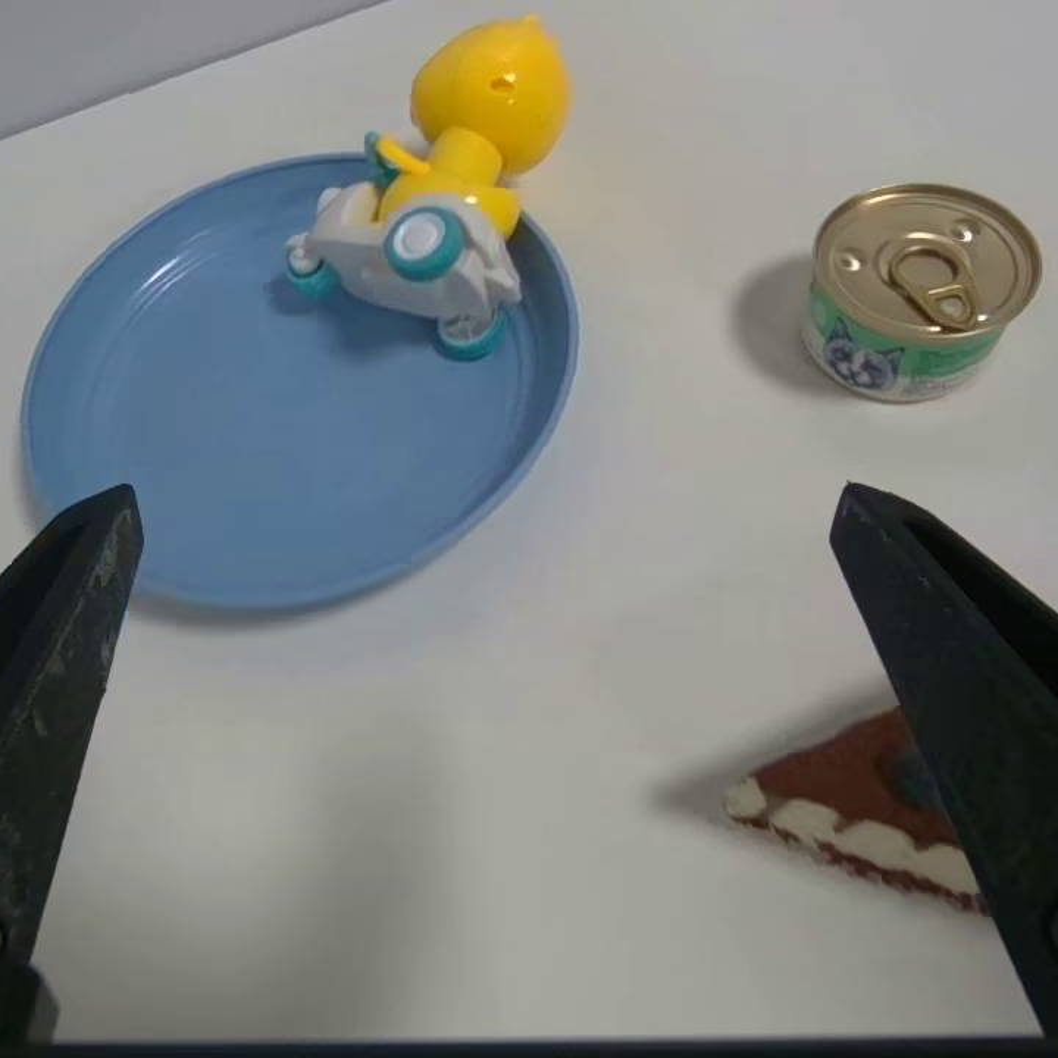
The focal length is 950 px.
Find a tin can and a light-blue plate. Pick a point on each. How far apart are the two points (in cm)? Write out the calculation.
Tin can: pixel (930, 266), depth ≈ 29.3 cm
Light-blue plate: pixel (316, 445), depth ≈ 33.7 cm
Offset in the image plane ≈ 20.2 cm
Depth offset = 33.7 − 29.3 = 4.4 cm
Straight-line distance = √(offset in the image plane² + depth offset²) = √(20.2² + 4.4²) = 20.7 cm
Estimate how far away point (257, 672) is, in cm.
30.1
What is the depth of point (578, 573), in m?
0.299
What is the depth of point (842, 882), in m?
0.242
